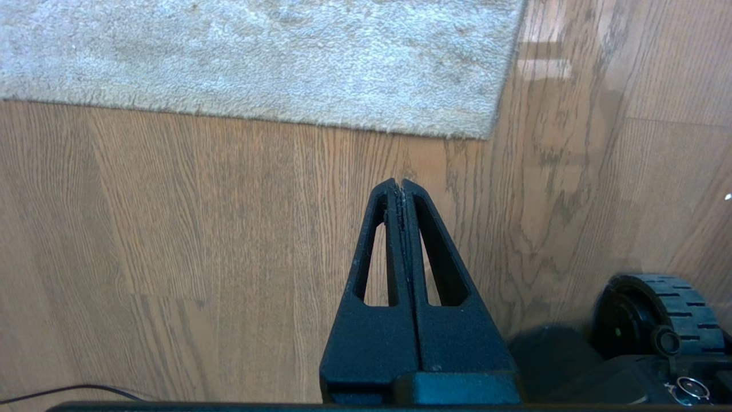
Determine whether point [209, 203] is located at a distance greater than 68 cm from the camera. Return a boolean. False
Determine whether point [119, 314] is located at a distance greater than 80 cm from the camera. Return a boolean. False
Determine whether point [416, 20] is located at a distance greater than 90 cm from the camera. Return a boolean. False
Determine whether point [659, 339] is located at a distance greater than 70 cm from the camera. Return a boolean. False
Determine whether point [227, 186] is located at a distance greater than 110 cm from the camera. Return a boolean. False
